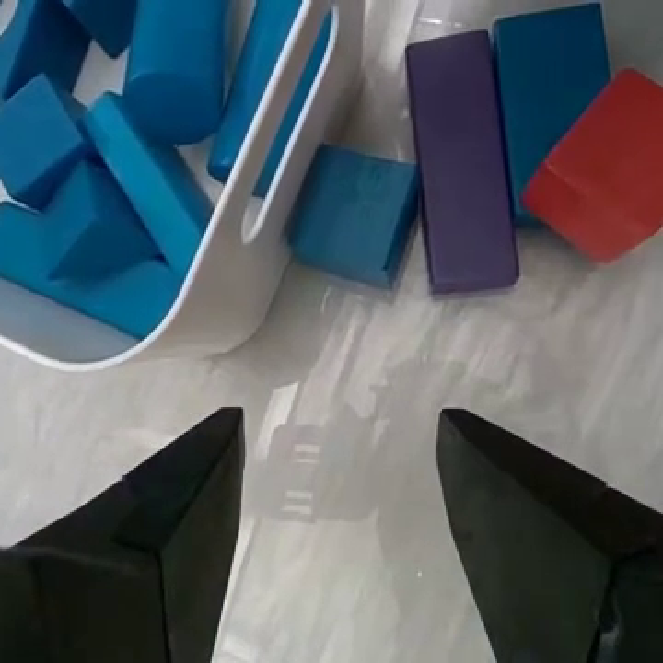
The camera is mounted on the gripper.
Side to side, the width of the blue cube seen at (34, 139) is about 0.034 m.
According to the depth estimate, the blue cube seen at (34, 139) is 0.185 m from the camera.
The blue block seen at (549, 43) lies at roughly 0.171 m from the camera.
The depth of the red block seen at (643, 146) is 0.136 m.
